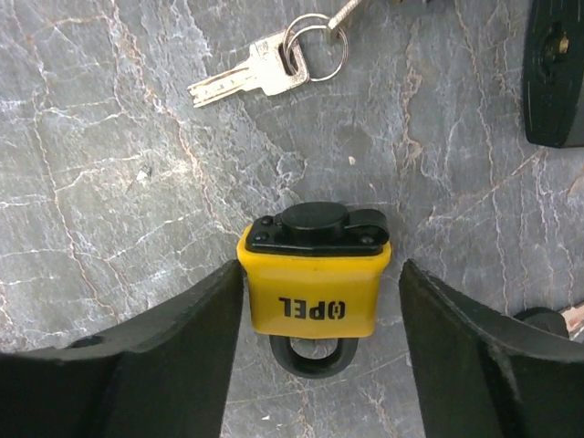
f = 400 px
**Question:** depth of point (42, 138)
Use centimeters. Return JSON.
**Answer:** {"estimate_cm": 14.2}

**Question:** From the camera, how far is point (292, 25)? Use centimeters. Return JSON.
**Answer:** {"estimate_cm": 12.8}

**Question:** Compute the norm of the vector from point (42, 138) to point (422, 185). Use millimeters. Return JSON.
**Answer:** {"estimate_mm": 135}

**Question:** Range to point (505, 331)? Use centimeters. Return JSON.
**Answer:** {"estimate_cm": 7.6}

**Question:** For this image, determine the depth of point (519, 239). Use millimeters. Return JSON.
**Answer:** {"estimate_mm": 149}

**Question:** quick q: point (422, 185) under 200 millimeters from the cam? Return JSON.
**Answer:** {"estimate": true}

